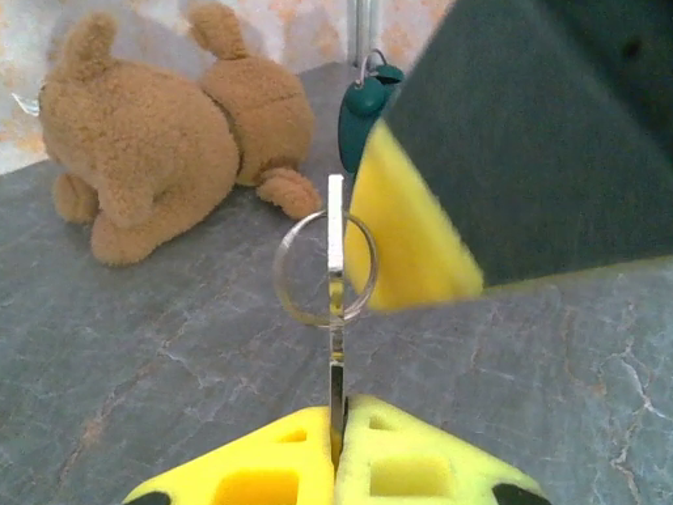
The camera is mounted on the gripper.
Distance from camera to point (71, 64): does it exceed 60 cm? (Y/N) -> N.
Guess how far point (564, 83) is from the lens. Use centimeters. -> The camera is 7.6 cm from point (564, 83).
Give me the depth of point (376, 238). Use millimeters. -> I'd say 101 mm.
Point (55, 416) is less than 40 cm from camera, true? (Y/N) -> Y.
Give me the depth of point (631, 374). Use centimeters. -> I'd estimate 30.8 cm.
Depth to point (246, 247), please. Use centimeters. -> 41.0 cm from the camera.
